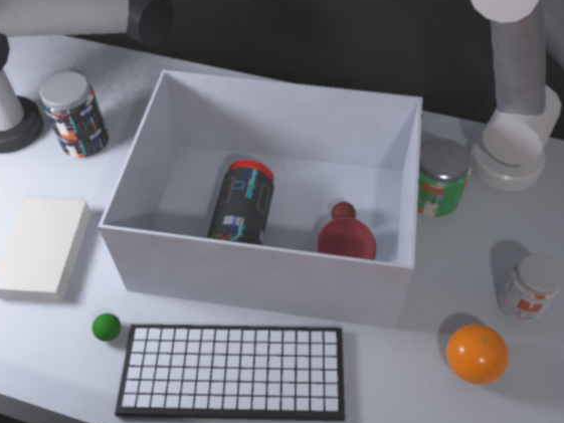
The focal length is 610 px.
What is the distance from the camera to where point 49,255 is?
3.021 ft

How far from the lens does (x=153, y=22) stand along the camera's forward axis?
1.092 m

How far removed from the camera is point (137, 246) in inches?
31.76

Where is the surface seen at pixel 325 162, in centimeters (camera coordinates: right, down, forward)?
(7.5, -8.5, 106.1)

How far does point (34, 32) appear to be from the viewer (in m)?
0.984

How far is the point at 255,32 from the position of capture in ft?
5.104

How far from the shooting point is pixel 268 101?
0.968m

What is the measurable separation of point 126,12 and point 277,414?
716 millimetres

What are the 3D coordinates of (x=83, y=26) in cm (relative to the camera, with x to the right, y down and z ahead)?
(-33.0, -30.8, 102.9)

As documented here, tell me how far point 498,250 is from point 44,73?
0.904 metres

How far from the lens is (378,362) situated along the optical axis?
84.8 centimetres

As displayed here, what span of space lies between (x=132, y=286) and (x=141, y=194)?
0.452 ft

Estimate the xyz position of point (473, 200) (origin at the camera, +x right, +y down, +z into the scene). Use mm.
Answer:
(316, -18, 1012)

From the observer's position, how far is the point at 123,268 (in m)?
0.864

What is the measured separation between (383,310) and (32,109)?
716 mm

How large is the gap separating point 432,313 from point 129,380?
438mm

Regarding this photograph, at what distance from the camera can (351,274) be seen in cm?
77.5
